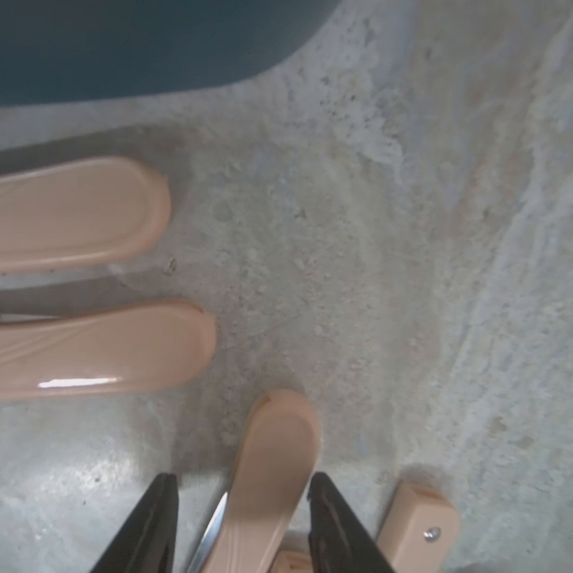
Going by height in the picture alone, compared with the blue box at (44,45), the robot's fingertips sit lower.
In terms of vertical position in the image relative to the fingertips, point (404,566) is further down.
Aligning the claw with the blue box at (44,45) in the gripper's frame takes 4.6 cm left and 10.4 cm up.
